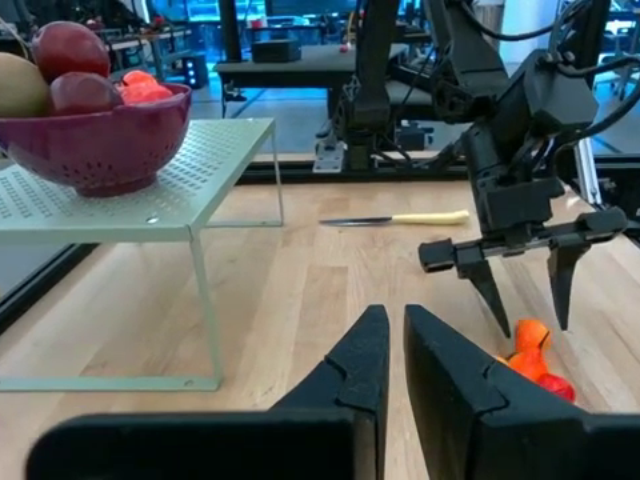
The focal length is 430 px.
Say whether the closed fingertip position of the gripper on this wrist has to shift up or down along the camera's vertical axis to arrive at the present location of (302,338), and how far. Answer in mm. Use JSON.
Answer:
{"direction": "down", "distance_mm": 74}

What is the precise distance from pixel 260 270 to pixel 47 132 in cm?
28.0

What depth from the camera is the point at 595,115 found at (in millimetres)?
333

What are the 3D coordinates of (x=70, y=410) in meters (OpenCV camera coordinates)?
(-0.201, 0.137, 0.359)

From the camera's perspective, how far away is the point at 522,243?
1.227 feet

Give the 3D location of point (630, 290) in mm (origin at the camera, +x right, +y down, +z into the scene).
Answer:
(338, 55, 443)

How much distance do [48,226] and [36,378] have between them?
16.7 centimetres

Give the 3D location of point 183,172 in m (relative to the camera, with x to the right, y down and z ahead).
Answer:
(-0.123, -0.061, 0.401)

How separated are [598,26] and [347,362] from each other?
2.565 feet

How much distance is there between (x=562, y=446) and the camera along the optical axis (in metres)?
0.04

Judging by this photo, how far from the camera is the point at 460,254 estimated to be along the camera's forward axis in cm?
38.8

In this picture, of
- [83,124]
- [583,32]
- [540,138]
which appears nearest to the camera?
[83,124]

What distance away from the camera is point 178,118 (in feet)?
1.10

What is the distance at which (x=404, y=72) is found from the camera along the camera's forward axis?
1.21 meters

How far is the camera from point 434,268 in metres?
0.42

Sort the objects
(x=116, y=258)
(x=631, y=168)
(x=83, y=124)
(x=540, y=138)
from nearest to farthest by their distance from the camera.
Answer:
1. (x=83, y=124)
2. (x=540, y=138)
3. (x=116, y=258)
4. (x=631, y=168)

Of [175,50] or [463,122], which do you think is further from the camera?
[175,50]

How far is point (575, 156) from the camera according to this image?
0.70 meters

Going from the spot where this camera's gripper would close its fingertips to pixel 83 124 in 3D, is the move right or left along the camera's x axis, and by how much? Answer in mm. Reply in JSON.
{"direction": "left", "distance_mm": 174}

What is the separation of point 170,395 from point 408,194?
0.49 m

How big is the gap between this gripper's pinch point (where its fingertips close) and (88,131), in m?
0.27

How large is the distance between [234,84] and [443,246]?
3.434ft

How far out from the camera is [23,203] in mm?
352

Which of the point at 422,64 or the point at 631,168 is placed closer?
the point at 631,168

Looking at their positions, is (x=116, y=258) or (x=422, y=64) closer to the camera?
(x=116, y=258)

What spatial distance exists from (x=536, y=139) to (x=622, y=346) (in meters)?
0.20

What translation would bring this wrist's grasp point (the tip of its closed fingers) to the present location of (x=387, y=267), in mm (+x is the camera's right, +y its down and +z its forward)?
(64, 13, 410)
